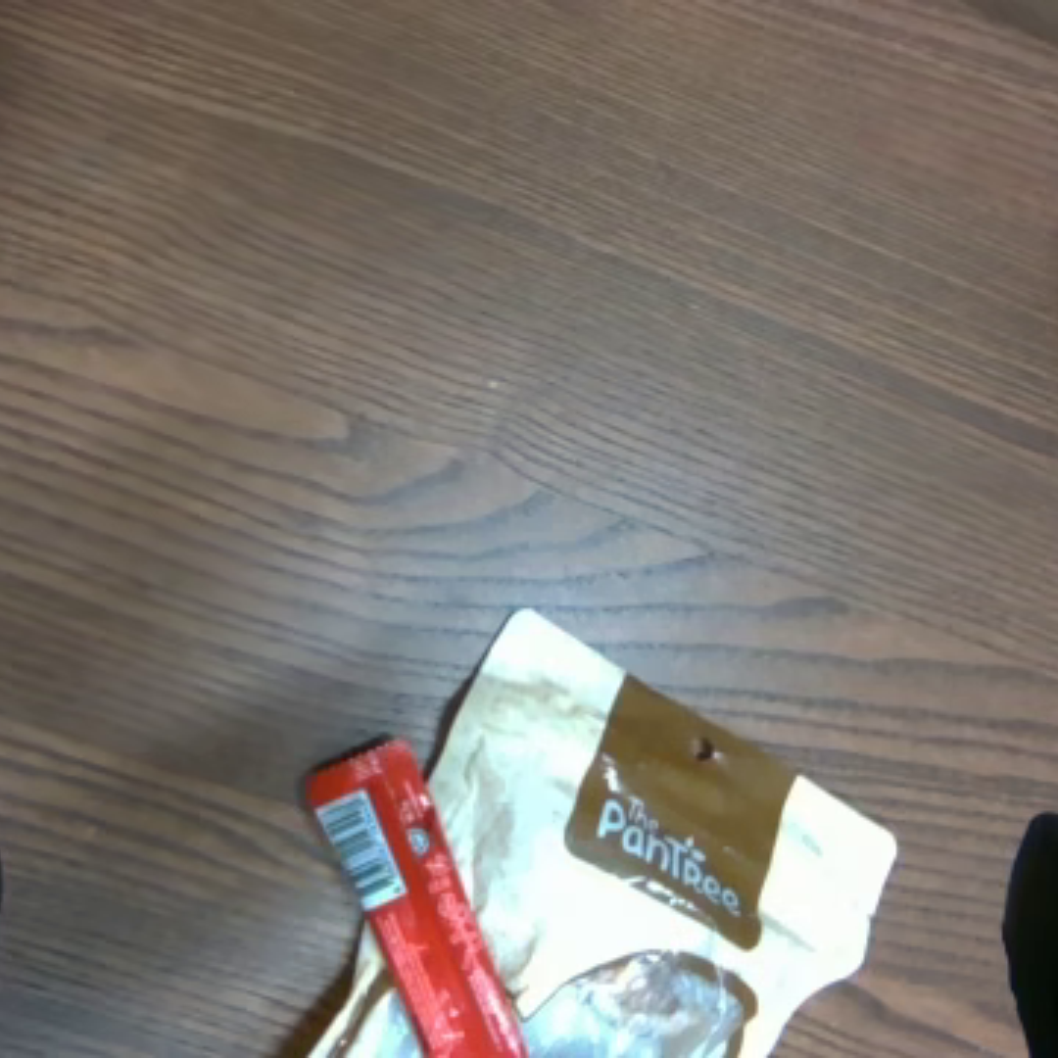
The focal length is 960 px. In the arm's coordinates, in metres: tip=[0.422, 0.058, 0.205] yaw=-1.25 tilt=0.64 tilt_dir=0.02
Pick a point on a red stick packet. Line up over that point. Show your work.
Red stick packet: at (368, 794)
Going straight down, the gripper lands at: (336, 739)
Error right in the picture ≈ 0.009 m
Error up in the picture ≈ -0.015 m
Picture right, in the arm's axes = (cos(yaw), sin(yaw)) = (cos(-1.25), sin(-1.25)) = (0.315, -0.949)
Picture up, in the arm's axes = (-sin(yaw), cos(yaw)) = (0.949, 0.315)
Move = error right × picture right + error up × picture up = 0.009 × (0.315, -0.949) + (-0.015) × (0.949, 0.315) = (-0.011, -0.013) m
Goal = tip + move = (0.422, 0.058) + (-0.011, -0.013) = (0.411, 0.045) m
Length of the move = √((-0.011)² + (-0.013)²) = 0.017 m
Lined up before the move (within 0.02 m)? 0.017 < 0.02, so yes
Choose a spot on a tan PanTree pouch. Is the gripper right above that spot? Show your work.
Tan PanTree pouch: at (674, 877)
Going straight down, the gripper lands at: (336, 739)
Error right in the picture ≈ 0.101 m
Error up in the picture ≈ -0.040 m
Picture right, in the arm's axes = (cos(yaw), sin(yaw)) = (cos(-1.25), sin(-1.25)) = (0.315, -0.949)
Picture up, in the arm's axes = (-sin(yaw), cos(yaw)) = (0.949, 0.315)
Move = error right × picture right + error up × picture up = 0.101 × (0.315, -0.949) + (-0.040) × (0.949, 0.315) = (-0.006, -0.108) m
Goal = tip + move = (0.422, 0.058) + (-0.006, -0.108) = (0.416, -0.050) m
Length of the move = √((-0.006)² + (-0.108)²) = 0.108 m
Lined up (within 0.02 m)? 0.108 ≥ 0.02, so no
